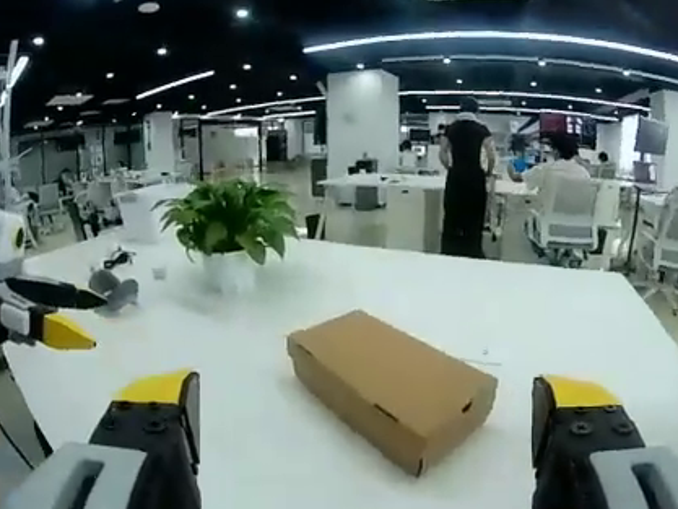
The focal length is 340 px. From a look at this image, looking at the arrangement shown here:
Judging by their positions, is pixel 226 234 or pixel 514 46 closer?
pixel 226 234

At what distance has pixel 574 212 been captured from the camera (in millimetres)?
1956

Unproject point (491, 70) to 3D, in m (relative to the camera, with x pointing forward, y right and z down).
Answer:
(4.920, 2.652, -3.170)

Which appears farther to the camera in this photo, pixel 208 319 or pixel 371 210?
pixel 371 210

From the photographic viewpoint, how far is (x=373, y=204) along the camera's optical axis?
516.1cm

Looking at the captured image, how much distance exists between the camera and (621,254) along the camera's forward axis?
2.975 meters

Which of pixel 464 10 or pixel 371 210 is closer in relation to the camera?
pixel 464 10

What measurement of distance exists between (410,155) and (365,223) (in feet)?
6.067

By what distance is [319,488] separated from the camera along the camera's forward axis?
35.0cm

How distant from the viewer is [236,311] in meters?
0.811

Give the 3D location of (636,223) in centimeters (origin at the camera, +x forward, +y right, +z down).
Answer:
(253.4, 304.9, -24.2)

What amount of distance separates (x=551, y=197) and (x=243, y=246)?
2065 millimetres

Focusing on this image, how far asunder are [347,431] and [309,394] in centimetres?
10.4

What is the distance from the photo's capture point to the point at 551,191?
1.946 meters

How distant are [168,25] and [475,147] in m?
3.338

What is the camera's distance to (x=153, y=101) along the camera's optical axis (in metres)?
5.418

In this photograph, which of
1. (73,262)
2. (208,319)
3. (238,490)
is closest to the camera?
(238,490)

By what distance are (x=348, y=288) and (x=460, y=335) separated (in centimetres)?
35.5

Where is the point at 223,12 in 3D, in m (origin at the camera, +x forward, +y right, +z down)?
(2.639, -1.194, -2.366)

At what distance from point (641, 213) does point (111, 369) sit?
14.019 feet

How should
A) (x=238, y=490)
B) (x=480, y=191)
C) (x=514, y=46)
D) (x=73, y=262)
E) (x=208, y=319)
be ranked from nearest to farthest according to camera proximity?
(x=238, y=490)
(x=208, y=319)
(x=73, y=262)
(x=480, y=191)
(x=514, y=46)

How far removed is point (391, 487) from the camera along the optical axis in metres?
0.347

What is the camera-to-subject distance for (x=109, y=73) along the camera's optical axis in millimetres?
3708
